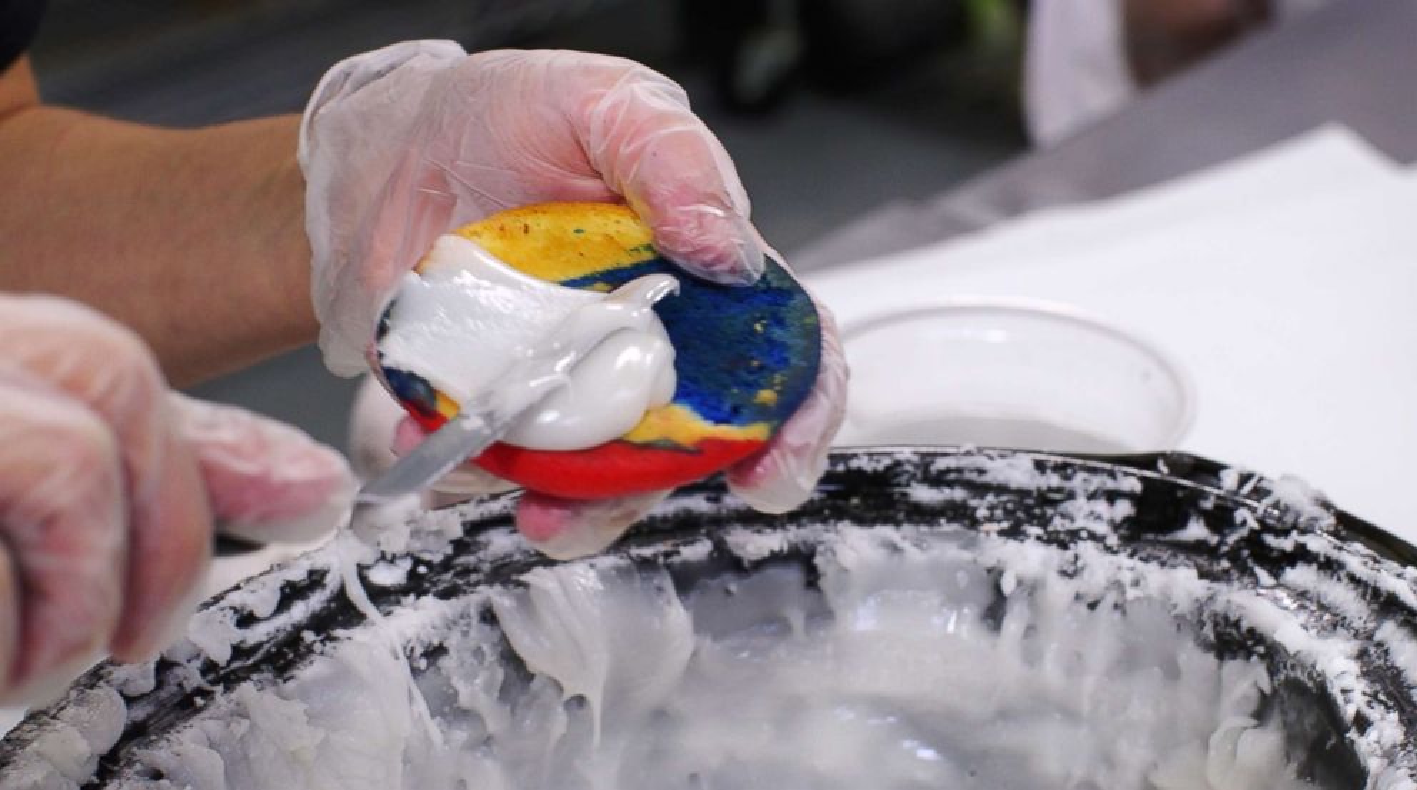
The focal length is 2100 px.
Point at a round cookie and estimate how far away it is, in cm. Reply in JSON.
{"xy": [702, 327], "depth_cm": 42.8}
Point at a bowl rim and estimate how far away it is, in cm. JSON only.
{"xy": [1056, 317], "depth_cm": 57.1}
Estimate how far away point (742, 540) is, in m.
0.459
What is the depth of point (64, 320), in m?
0.328
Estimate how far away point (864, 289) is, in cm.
65.9
